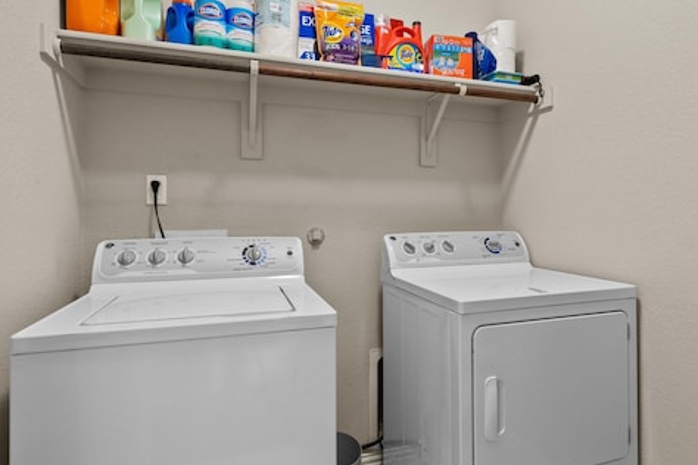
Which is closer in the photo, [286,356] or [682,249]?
[286,356]

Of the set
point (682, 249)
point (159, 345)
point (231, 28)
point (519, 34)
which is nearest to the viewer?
point (159, 345)

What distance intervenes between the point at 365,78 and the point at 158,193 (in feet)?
3.05

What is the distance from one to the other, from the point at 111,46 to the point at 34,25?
20cm

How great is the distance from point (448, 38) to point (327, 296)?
1.24 metres

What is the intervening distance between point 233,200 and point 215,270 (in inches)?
13.7

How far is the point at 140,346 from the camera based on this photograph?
977mm

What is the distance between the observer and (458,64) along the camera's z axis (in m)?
1.76

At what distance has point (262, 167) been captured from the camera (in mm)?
1809

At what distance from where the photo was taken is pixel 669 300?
1304 mm

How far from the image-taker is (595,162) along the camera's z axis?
5.06 ft

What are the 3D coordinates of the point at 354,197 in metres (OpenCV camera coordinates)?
(0.03, -0.16, 1.92)

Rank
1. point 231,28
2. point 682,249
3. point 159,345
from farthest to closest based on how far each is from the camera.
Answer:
point 231,28 > point 682,249 > point 159,345

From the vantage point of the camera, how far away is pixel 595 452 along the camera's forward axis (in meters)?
1.35

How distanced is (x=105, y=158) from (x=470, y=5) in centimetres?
183

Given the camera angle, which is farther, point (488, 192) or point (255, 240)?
point (488, 192)

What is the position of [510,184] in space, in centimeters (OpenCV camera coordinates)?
(80, -24, 205)

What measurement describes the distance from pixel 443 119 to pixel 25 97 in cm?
161

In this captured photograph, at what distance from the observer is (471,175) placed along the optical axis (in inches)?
82.4

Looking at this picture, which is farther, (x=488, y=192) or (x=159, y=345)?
(x=488, y=192)

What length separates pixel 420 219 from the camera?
2022 mm

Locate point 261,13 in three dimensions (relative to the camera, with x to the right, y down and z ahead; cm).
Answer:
(-31, -79, 150)

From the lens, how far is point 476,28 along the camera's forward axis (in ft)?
6.87
